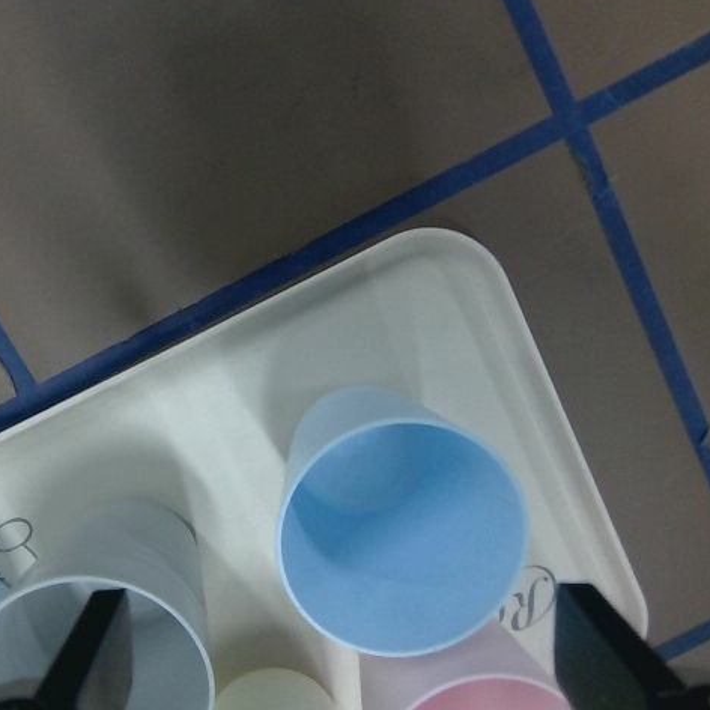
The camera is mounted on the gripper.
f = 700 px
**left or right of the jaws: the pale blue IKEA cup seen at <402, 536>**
right

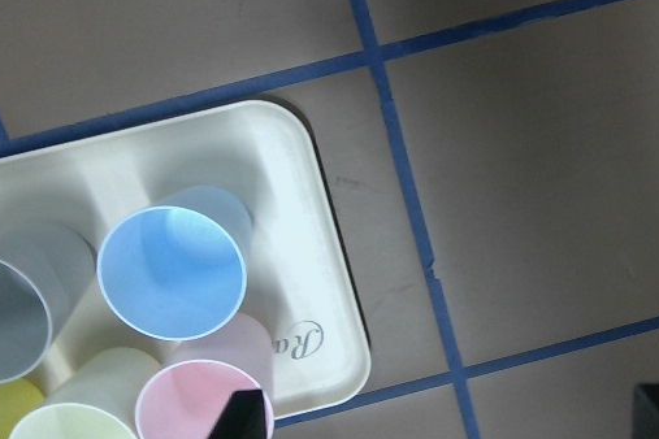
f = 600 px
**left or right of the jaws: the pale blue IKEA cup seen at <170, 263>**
left

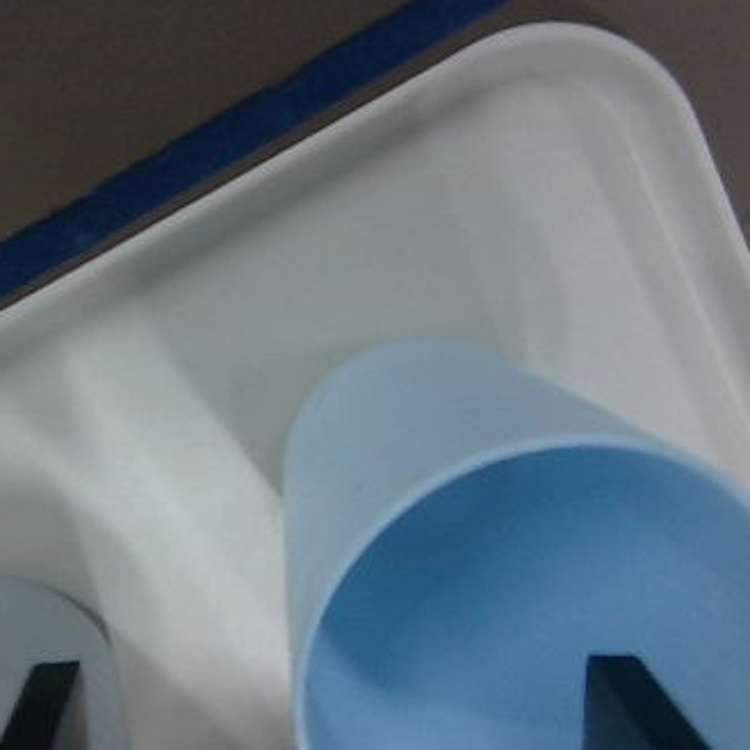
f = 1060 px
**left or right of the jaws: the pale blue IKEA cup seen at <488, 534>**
right

